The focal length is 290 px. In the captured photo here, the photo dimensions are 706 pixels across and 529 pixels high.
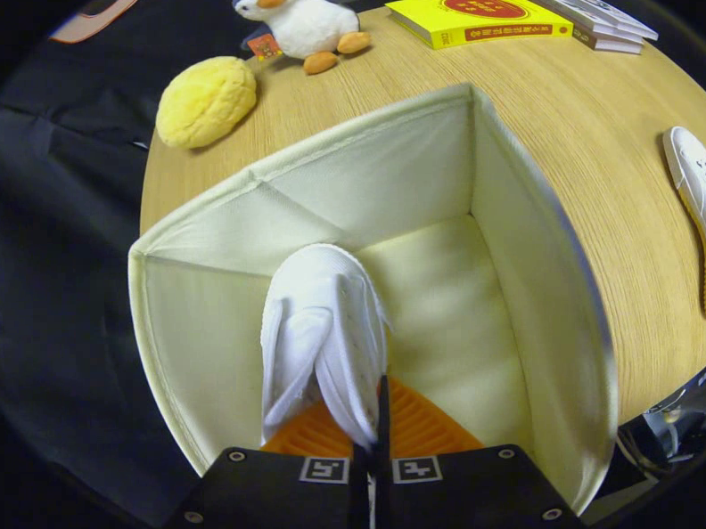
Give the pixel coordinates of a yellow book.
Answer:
[477,18]

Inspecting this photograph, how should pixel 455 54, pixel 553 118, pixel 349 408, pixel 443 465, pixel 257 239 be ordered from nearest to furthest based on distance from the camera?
pixel 443 465
pixel 349 408
pixel 257 239
pixel 553 118
pixel 455 54

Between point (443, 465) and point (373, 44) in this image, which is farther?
point (373, 44)

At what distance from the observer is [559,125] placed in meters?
0.214

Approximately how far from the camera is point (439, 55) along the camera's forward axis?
0.868 feet

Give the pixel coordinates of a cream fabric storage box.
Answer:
(548, 224)

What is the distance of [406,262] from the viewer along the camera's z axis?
0.239m

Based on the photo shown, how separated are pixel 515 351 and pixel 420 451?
0.555 ft

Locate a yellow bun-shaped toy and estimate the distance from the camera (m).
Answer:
[206,101], 0.276 m

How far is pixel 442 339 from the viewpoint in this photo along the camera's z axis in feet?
0.741

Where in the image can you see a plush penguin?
(301, 15)

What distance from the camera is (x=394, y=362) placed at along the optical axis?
239 millimetres

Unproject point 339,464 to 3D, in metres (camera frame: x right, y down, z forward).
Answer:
(-0.005, 0.066, 0.066)

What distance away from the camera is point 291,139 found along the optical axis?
0.323 m

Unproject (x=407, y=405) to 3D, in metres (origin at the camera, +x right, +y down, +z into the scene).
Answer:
(0.022, 0.069, 0.110)

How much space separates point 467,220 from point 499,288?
0.069m

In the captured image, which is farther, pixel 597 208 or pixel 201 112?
pixel 201 112

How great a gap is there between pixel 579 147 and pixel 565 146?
0.018 metres

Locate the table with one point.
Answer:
(593,109)

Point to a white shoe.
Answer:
[321, 331]

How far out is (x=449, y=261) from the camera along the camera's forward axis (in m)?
0.227

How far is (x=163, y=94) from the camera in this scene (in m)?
0.269

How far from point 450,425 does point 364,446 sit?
0.034 metres
